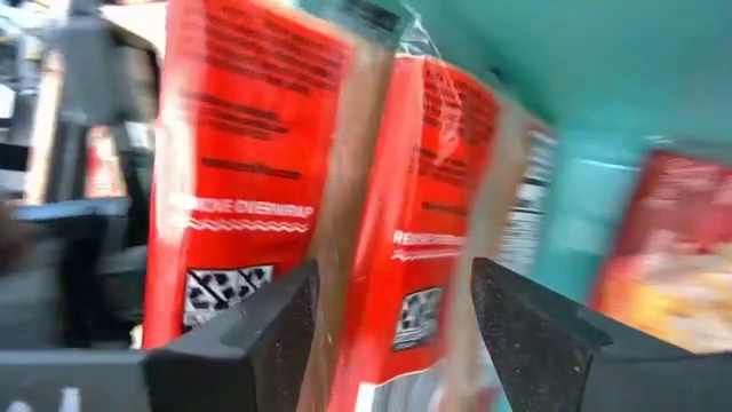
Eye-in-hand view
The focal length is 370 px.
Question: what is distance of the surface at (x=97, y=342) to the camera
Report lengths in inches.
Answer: About 5.2 in from the camera.

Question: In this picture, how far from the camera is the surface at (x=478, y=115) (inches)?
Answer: Its depth is about 4.7 in.

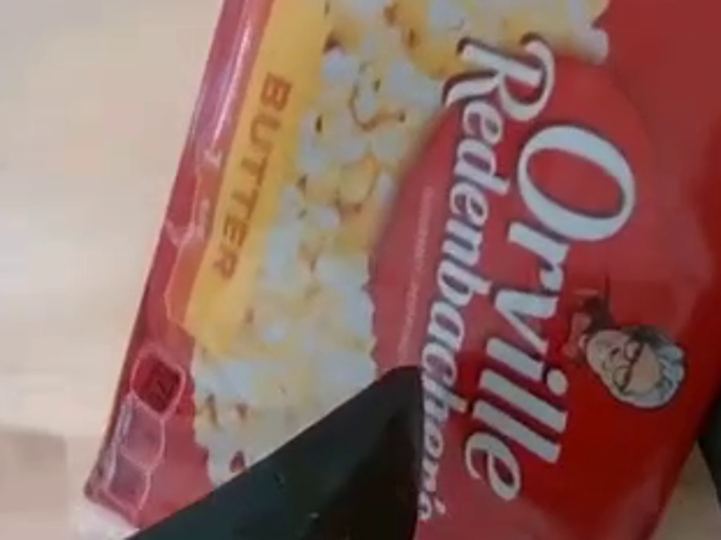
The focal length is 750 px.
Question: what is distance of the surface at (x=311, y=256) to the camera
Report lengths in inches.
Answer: About 4.8 in from the camera.

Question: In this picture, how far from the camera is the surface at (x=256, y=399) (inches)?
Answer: Its depth is about 5.2 in.

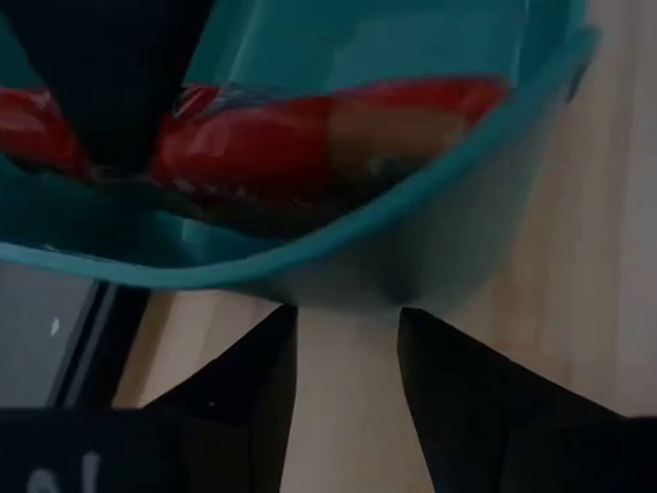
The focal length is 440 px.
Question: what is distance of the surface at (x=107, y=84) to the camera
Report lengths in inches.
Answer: About 3.1 in from the camera.

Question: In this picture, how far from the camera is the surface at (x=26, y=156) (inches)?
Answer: Its depth is about 4.0 in.

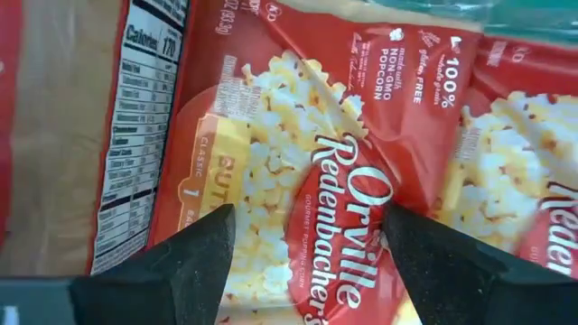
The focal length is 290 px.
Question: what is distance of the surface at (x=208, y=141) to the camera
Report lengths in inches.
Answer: About 4.4 in from the camera.

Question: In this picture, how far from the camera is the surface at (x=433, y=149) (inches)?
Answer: Its depth is about 3.9 in.

